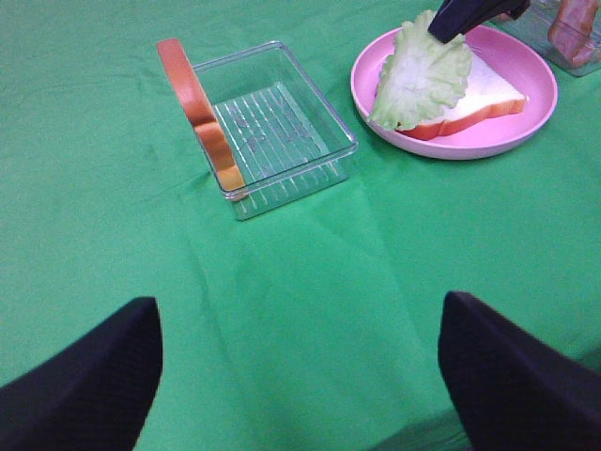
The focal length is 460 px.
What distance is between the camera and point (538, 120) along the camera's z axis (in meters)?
0.463

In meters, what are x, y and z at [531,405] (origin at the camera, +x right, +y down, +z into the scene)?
(0.039, 0.034, 0.079)

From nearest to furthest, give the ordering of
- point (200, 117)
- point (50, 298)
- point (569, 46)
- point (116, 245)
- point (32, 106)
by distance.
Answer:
point (200, 117)
point (50, 298)
point (116, 245)
point (569, 46)
point (32, 106)

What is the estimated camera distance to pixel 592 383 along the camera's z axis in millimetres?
76

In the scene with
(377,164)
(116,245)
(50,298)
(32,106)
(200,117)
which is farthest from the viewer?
(32,106)

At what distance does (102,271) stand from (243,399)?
0.574ft

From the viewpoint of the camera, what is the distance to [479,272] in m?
0.390

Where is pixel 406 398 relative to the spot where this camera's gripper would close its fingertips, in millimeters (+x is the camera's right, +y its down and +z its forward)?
(77, 107, 212)

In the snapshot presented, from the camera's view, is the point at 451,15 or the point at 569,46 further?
the point at 569,46

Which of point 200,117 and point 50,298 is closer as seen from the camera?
point 200,117

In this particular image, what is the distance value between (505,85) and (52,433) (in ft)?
1.707

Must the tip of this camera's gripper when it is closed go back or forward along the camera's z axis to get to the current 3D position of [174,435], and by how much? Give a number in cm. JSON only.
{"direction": "forward", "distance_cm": 20.8}

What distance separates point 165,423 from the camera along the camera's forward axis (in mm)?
334

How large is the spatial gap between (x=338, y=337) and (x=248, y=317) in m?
0.075

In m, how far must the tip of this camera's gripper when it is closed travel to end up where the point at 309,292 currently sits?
0.270

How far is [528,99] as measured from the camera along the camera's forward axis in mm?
497

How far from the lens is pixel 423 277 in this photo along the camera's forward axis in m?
0.390

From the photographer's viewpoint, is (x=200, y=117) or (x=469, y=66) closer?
(x=200, y=117)

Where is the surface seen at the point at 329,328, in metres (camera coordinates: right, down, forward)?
(0.024, 0.098, 0.368)

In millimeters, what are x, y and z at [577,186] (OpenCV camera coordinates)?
(261, -17, 437)

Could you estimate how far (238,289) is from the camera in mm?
394

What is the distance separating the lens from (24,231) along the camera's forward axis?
448 millimetres

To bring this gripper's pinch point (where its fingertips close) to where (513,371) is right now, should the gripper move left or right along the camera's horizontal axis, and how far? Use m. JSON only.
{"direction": "right", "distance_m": 0.039}

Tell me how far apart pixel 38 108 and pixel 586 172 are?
1.977ft

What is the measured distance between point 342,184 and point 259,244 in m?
0.103

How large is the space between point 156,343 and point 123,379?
2.0cm

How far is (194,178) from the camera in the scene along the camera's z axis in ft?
1.555
